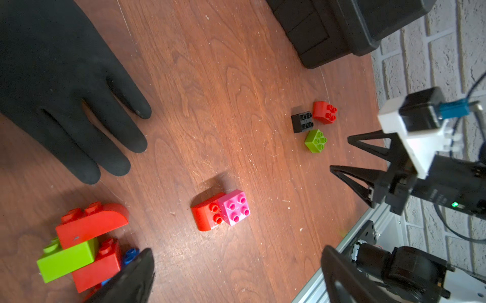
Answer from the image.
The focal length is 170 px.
end effector line-up move for the black glove located at (61, 67) - 152 millimeters left, then 85 millimeters up
gripper advance needed to reach the pink brick located at (233, 203) - 103 millimeters
forward end effector travel left to the black glove located at (61, 67) - 99 millimeters
gripper lateral delta to the pink brick located at (233, 203) - 7 millimeters left
